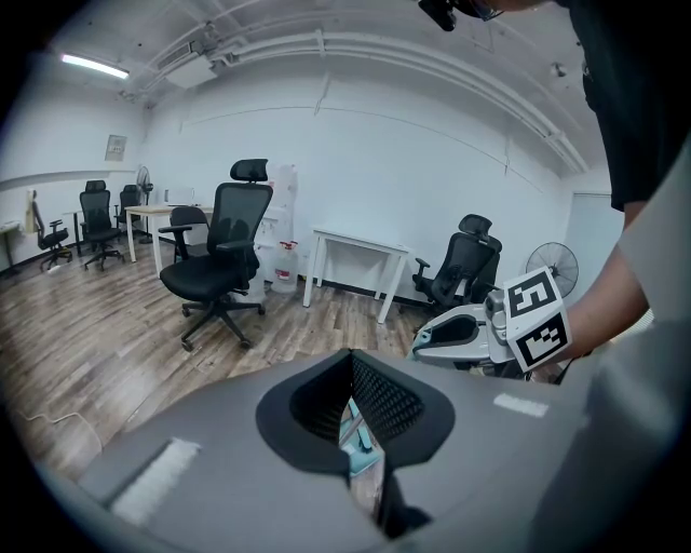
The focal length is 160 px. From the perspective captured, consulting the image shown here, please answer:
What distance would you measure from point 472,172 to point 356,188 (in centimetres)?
137.5

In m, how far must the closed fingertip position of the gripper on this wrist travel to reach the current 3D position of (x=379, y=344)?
1.266

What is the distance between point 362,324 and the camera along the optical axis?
1441mm

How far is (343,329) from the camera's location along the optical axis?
4.344ft

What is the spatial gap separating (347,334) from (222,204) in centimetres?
139.3

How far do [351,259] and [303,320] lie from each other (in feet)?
2.903

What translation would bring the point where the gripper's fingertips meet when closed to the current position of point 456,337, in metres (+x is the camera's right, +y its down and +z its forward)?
(0.165, 0.046, 0.110)

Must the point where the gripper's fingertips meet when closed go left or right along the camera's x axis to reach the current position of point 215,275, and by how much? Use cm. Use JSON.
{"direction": "left", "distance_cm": 73.6}

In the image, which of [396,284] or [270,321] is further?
[396,284]

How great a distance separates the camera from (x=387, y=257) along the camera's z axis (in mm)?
1829

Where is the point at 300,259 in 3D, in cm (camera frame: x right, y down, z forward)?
(-56.2, -18.2, 194.6)

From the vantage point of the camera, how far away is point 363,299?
1.889 m

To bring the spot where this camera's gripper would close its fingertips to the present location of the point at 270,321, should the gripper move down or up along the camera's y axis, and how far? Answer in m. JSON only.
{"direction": "down", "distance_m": 0.322}

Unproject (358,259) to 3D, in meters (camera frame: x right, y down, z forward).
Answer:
(0.142, -0.172, 1.866)

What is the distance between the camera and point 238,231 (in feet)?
3.250

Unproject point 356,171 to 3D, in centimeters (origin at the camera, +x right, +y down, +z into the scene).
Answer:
(10.8, -110.0, 156.0)

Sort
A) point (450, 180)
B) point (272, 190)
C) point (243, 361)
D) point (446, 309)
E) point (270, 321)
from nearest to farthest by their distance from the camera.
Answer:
point (243, 361) → point (272, 190) → point (270, 321) → point (446, 309) → point (450, 180)

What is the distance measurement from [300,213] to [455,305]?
1847 millimetres

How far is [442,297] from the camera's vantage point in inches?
51.61

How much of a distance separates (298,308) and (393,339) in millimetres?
899

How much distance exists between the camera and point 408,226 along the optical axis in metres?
1.699

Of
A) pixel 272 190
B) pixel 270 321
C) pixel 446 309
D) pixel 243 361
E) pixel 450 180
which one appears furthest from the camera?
pixel 450 180

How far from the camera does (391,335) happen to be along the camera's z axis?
137.4 centimetres

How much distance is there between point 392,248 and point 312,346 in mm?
953

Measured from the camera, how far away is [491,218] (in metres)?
1.548

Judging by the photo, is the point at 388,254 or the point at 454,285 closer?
the point at 454,285
